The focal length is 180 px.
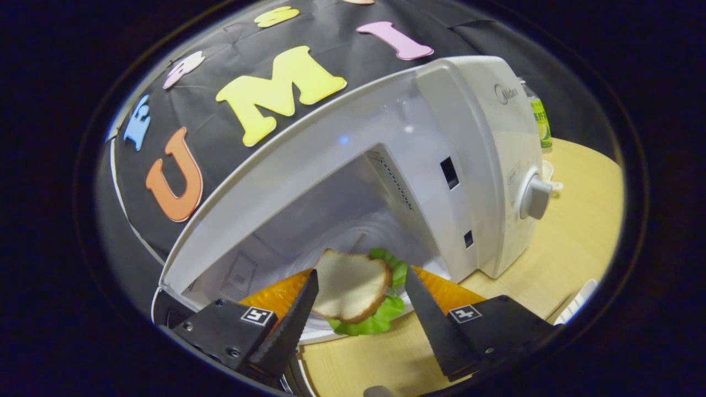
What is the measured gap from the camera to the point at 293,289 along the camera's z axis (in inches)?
4.02

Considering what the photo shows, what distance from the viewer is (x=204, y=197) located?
414mm

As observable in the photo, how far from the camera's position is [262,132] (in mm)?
422

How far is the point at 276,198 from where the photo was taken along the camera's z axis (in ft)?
0.272

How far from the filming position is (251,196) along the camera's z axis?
0.079 metres

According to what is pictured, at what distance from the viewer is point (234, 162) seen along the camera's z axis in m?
0.416

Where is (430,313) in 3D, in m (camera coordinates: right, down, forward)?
(0.044, 0.073, 0.076)

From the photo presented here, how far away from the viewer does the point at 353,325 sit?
15.8 cm

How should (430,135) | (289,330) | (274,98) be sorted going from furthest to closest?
(274,98) → (430,135) → (289,330)

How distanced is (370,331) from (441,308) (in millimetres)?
131

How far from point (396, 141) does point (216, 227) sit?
0.117 metres

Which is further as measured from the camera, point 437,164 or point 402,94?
point 437,164

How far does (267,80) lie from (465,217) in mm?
625

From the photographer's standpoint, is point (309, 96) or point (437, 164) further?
point (309, 96)

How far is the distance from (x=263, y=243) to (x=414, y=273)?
1.277 feet

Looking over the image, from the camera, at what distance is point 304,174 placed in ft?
0.269

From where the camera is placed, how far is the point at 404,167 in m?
0.095

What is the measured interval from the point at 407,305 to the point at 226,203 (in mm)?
216

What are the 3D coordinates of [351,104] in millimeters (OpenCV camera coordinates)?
(-2, -53, 73)

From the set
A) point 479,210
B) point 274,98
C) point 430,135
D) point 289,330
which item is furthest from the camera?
point 274,98

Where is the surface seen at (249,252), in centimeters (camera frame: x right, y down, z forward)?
(-25.2, 13.3, 34.9)

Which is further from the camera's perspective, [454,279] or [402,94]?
[454,279]

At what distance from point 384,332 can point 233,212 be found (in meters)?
0.246
